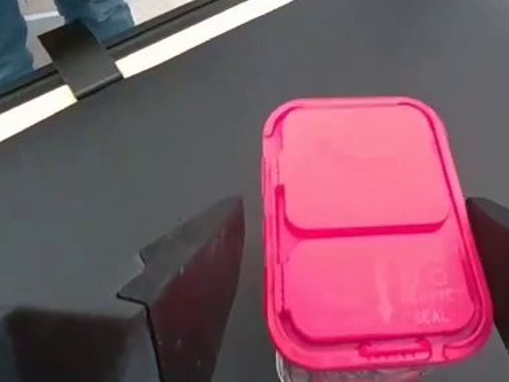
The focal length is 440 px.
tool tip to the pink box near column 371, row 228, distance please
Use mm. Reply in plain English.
The separation between the fingertips and the pink box near column 371, row 228 measures 17 millimetres.
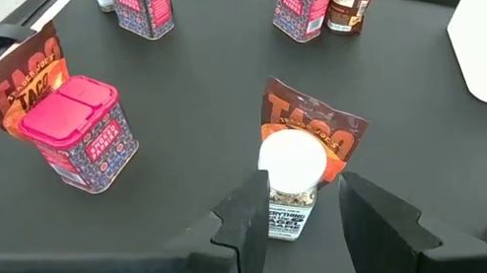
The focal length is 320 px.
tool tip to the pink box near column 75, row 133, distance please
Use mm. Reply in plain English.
The separation between the fingertips and the pink box near column 75, row 133 measures 203 millimetres.
